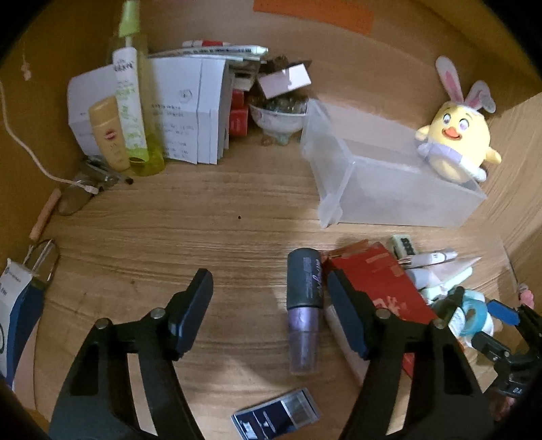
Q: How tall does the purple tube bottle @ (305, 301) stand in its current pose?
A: It stands 1.1 inches high.
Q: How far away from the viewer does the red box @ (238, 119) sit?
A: 10.2 inches.
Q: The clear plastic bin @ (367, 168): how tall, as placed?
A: I'd say 3.1 inches.
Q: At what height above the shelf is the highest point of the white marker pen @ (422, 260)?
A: Its top is 1.2 inches up.
